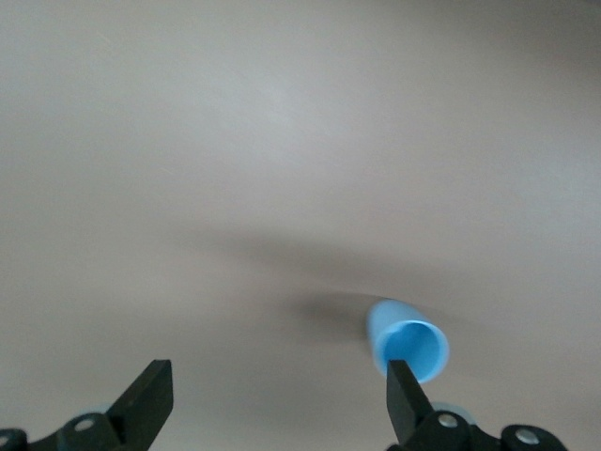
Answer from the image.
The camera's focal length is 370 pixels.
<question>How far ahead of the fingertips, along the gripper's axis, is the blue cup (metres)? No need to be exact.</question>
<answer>Still 0.29 metres.</answer>
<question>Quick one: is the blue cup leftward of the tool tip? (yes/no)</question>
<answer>No.</answer>
